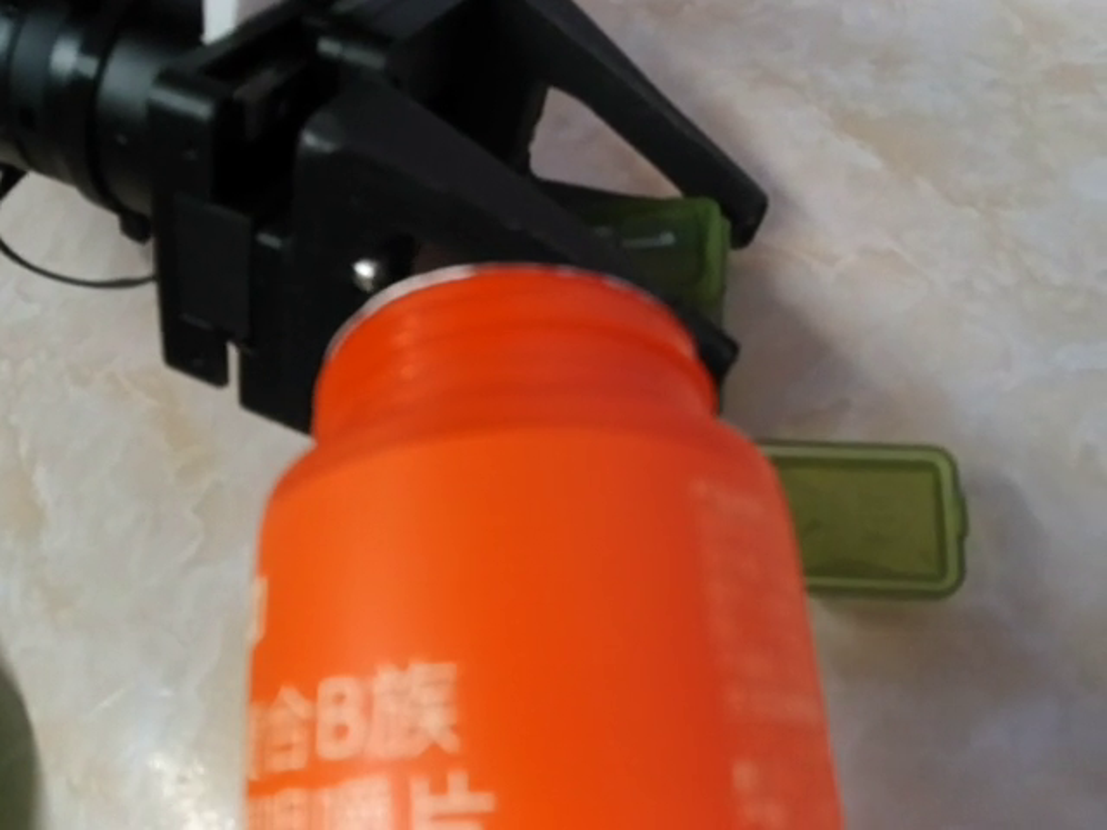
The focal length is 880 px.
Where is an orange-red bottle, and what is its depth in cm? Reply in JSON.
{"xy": [531, 592], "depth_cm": 5.7}
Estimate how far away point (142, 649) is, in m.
0.191
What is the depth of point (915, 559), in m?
0.142
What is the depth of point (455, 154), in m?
0.133
